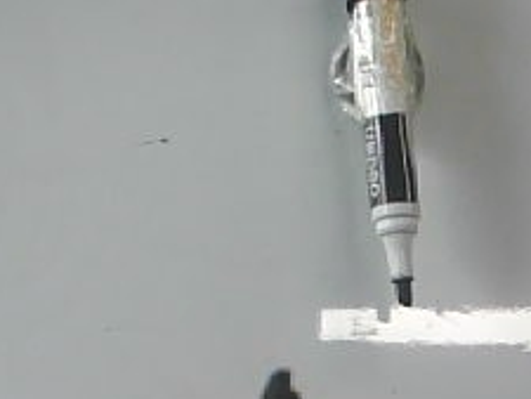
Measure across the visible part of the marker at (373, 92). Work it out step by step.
Real span ≈ 2.8 cm
Endpoints: (333, 92), (421, 92)
Span in pixels = 421 − 333 = 88 px
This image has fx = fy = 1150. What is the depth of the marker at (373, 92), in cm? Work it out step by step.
Distance = focal length × real span ÷ span in pixels = 1150 × 2.8 ÷ 88 = 36.6 cm
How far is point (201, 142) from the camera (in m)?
0.37
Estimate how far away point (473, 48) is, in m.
0.38
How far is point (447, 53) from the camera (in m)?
0.38
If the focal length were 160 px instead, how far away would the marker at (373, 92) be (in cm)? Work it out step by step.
Distance = focal length × real span ÷ span in pixels = 160 × 2.8 ÷ 88 = 5.1 cm
